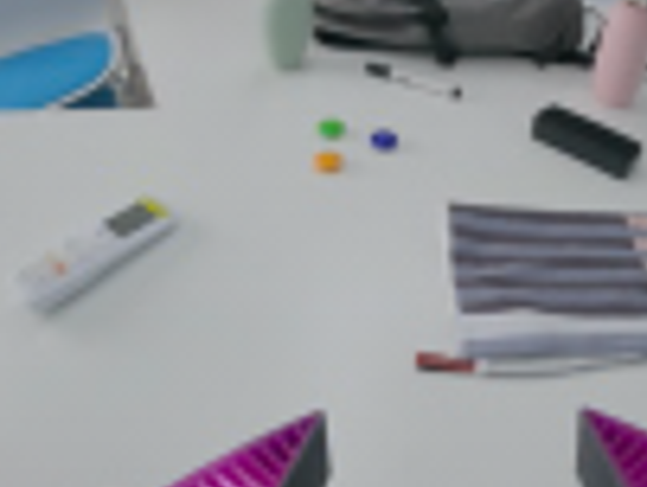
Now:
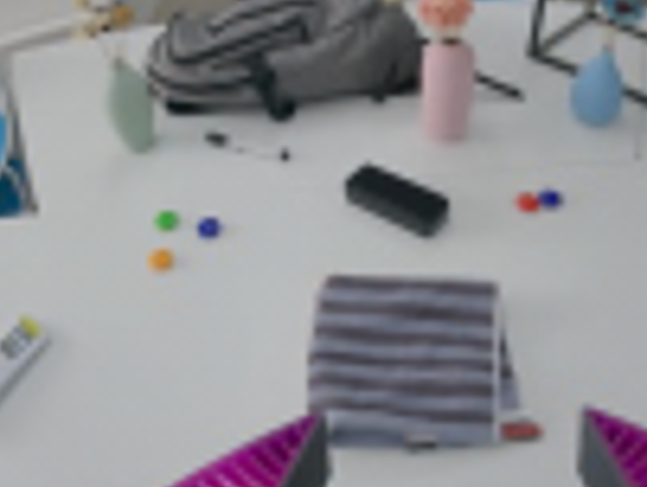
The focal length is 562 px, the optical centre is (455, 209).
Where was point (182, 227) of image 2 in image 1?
[350, 136]
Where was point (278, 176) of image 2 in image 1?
[452, 108]
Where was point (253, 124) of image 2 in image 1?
[417, 63]
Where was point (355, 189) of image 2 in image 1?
[545, 124]
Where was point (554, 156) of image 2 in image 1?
out of view
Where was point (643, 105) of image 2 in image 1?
out of view
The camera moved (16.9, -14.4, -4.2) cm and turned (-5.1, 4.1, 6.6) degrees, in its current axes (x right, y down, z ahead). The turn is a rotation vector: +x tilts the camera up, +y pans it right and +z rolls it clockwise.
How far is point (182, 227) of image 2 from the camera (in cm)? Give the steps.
Same point in image 1: (350, 136)
Lens distortion: too large to triangulate
Estimated depth ≈ 65.8 cm
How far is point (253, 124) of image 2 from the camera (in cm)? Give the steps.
Same point in image 1: (417, 63)
Lens distortion: too large to triangulate
Estimated depth ≈ 84.0 cm
